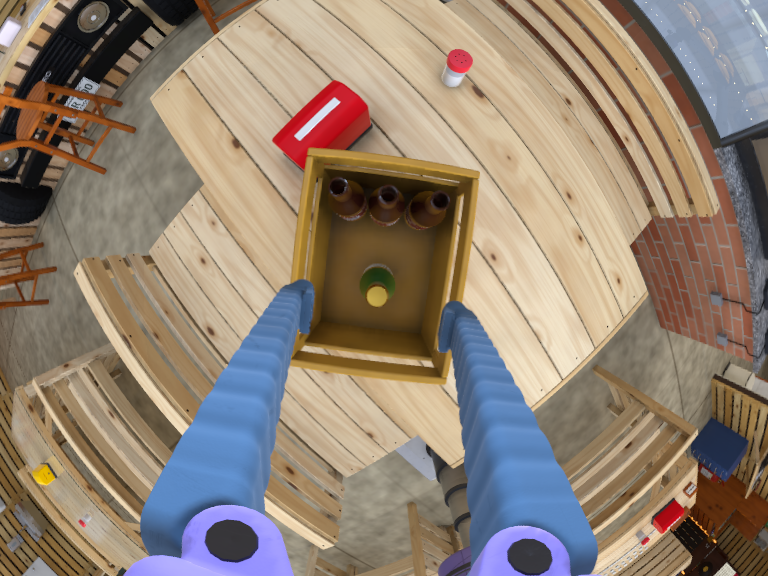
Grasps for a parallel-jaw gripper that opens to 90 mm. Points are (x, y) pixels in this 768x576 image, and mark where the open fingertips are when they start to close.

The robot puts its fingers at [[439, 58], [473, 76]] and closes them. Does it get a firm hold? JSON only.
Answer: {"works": true}

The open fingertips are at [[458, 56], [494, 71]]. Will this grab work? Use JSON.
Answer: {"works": false, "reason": "finger_hits_object"}

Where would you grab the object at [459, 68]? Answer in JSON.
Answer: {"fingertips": [[441, 59], [472, 73]]}

